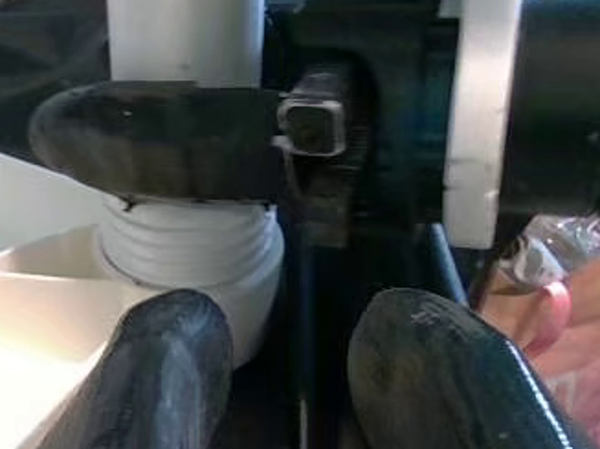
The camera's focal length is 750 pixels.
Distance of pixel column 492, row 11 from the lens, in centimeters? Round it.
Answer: About 14 centimeters from the camera.
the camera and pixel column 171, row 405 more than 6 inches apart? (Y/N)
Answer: N.
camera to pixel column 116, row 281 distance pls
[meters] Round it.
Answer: The camera is 0.17 meters from pixel column 116, row 281.
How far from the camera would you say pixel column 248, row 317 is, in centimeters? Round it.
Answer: About 19 centimeters from the camera.
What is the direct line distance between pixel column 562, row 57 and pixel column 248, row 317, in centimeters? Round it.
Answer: Roughly 9 centimeters.
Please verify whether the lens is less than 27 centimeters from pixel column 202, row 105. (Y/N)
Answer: Y.
